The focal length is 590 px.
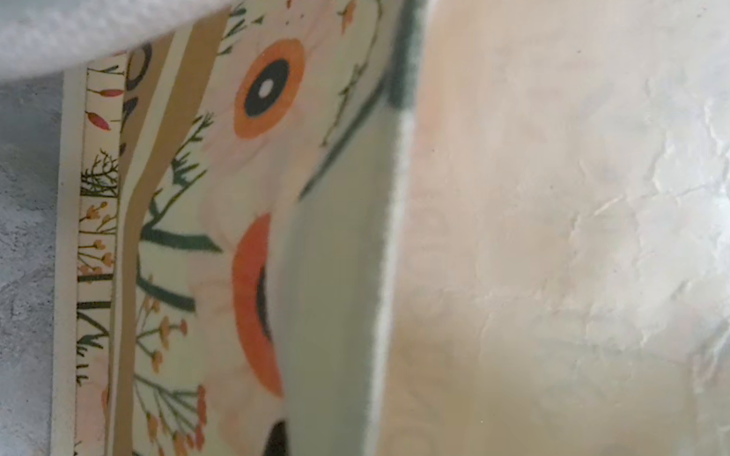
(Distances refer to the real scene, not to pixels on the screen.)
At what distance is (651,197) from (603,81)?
43mm

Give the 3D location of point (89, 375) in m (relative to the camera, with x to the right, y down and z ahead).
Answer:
(-0.147, 0.071, 0.314)

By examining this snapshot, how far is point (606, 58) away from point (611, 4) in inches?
0.71

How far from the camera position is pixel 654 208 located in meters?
0.23

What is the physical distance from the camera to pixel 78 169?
31.4 cm

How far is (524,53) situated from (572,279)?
8.0cm

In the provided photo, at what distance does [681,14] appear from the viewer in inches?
8.32

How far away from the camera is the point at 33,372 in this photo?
0.30 metres

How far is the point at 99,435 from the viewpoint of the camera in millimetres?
317

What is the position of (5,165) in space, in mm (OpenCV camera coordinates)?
(-192, -31, 294)

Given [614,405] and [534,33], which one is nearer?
[534,33]

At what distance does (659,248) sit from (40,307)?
0.937ft

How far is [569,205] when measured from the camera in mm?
232

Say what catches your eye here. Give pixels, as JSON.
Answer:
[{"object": "white rope handle", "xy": [100, 2]}]

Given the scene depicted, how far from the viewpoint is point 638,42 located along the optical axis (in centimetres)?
21.8

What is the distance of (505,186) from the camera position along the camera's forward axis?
0.760ft
